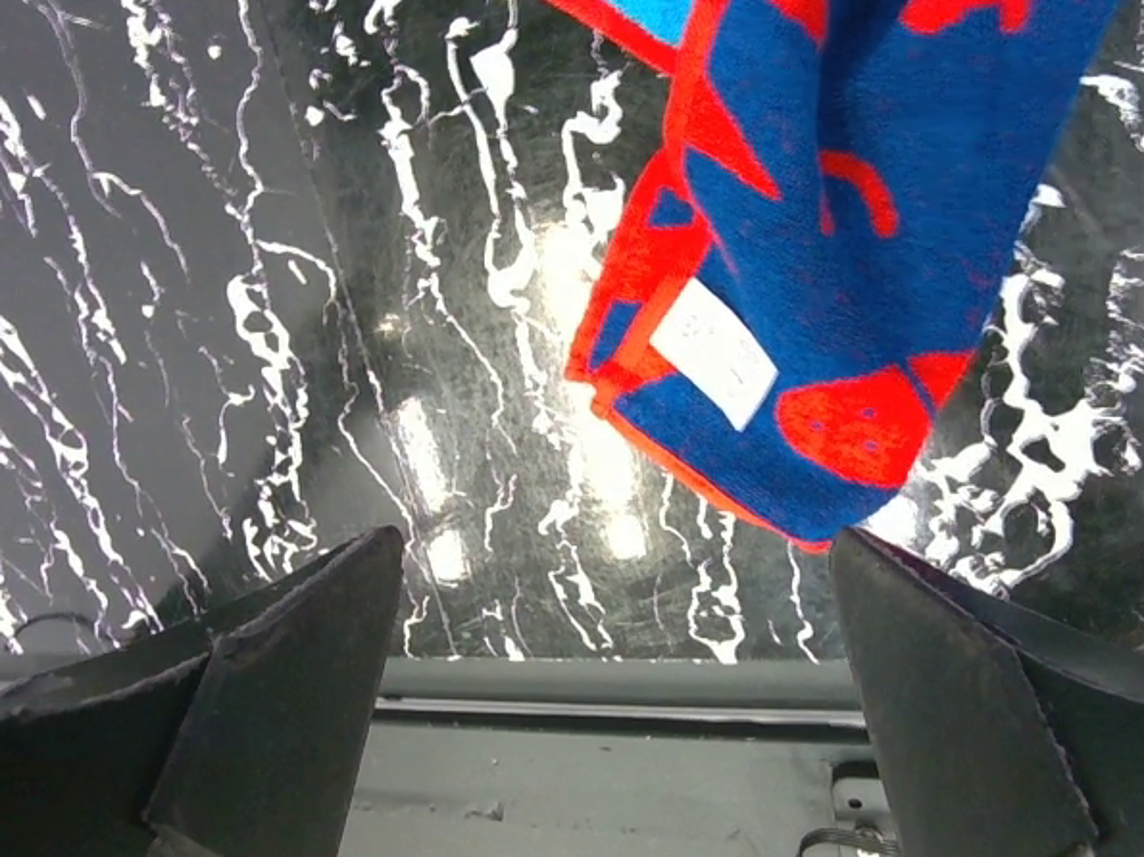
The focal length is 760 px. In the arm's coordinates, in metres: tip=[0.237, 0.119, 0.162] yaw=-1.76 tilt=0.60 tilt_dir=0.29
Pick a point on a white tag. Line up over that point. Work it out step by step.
White tag: pixel (702, 337)
Where the gripper would land: (730, 377)
Error right in the image ≈ -0.011 m
Error up in the image ≈ 0.013 m
Image right, in the arm's axes = (cos(yaw), sin(yaw)) = (cos(-1.76), sin(-1.76)) = (-0.188, -0.982)
Image up, in the arm's axes = (-sin(yaw), cos(yaw)) = (0.982, -0.188)
Move = error right · image right + error up · image up = -0.011 · (-0.188, -0.982) + 0.013 · (0.982, -0.188) = (0.015, 0.008) m
Goal = tip + move = (0.237, 0.119) + (0.015, 0.008) = (0.252, 0.127) m
Distance to move = √(0.015² + 0.008²) = 0.017 m
Lined up before moving (within 0.02 m)? 0.017 < 0.02, so yes
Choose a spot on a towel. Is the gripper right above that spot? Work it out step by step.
Towel: pixel (783, 360)
Where the gripper would land: (730, 377)
Error right in the image ≈ 0.019 m
Error up in the image ≈ 0.010 m
Image right, in the arm's axes = (cos(yaw), sin(yaw)) = (cos(-1.76), sin(-1.76)) = (-0.188, -0.982)
Image up, in the arm's axes = (-sin(yaw), cos(yaw)) = (0.982, -0.188)
Move = error right · image right + error up · image up = 0.019 · (-0.188, -0.982) + 0.010 · (0.982, -0.188) = (0.006, -0.021) m
Goal = tip + move = (0.237, 0.119) + (0.006, -0.021) = (0.243, 0.098) m
Distance to move = √(0.006² + (-0.021)²) = 0.022 m
Lined up (within 0.02 m)? 0.022 ≥ 0.02, so no
